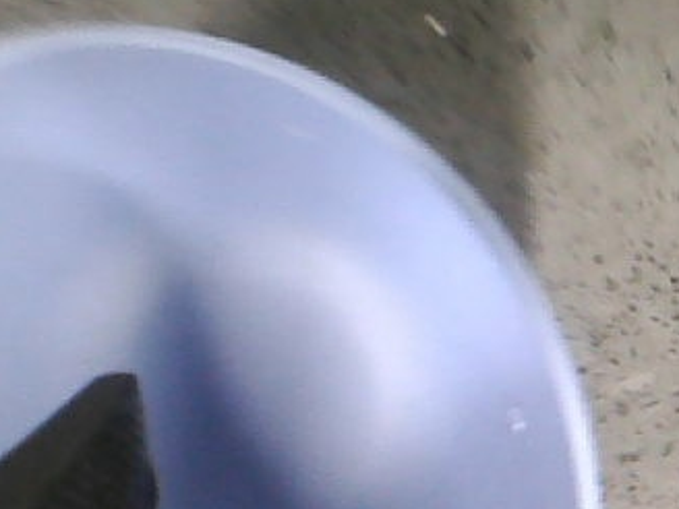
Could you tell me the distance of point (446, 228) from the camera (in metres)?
0.174

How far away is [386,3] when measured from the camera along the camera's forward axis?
220 mm

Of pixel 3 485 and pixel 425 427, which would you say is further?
pixel 425 427

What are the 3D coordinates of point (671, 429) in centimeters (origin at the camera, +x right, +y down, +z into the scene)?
(7.2, 3.8, 21.7)

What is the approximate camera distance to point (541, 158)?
217mm

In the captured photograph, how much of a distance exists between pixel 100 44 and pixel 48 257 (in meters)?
0.074

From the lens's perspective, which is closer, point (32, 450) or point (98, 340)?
point (32, 450)

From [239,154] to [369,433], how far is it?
0.067 meters

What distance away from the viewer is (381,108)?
22.4cm

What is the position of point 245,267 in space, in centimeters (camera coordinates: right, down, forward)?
(-2.0, 0.3, 22.4)

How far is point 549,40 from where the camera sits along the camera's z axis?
0.214 meters

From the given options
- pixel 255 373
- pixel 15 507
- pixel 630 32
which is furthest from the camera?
pixel 255 373

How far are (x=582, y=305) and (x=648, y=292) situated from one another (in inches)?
0.57

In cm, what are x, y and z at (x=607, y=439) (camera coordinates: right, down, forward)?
(5.8, 4.0, 22.1)

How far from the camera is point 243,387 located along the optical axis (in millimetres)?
231

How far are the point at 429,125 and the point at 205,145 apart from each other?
51 millimetres

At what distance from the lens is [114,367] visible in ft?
0.767

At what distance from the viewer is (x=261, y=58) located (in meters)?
0.153

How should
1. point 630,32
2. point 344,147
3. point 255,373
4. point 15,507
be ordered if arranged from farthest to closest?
point 255,373
point 630,32
point 344,147
point 15,507

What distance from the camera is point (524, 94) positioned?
0.216 metres

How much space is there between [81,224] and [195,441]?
0.054 metres

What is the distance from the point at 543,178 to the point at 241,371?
0.079m
